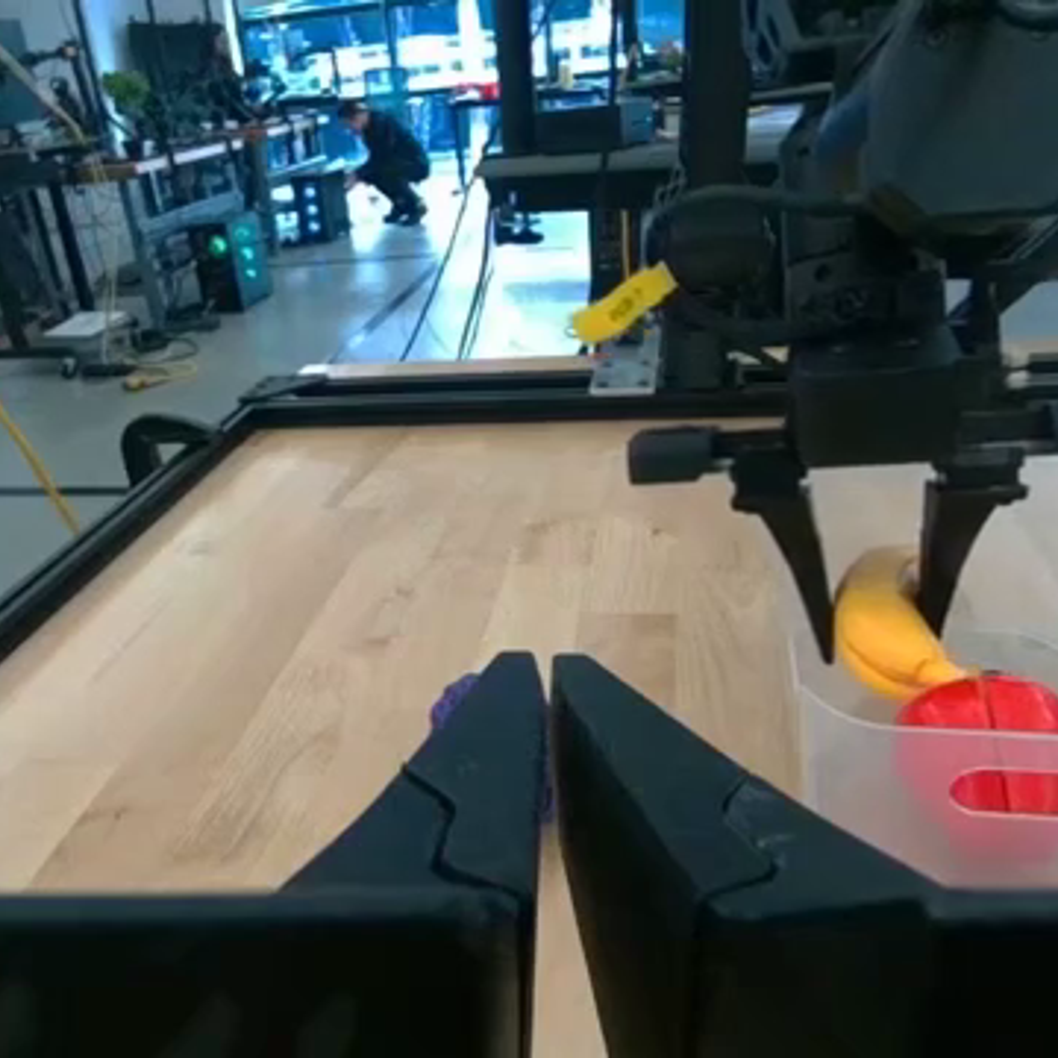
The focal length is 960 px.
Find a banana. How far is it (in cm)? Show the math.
Position in the image: (889, 648)
Opposite edges: (835, 649), (919, 613)
Size in pixels = √((919 − 835)² + (649 − 613)²) = 91 px
Real size ≈ 3.3 cm
Depth = focal length × real size / size in pixels = 960 × 3.3 / 91 = 34.8 cm
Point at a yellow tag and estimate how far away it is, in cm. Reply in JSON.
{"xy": [603, 321], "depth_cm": 38.1}
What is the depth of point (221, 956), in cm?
3.5
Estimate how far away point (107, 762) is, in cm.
41.7
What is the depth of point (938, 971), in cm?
3.6
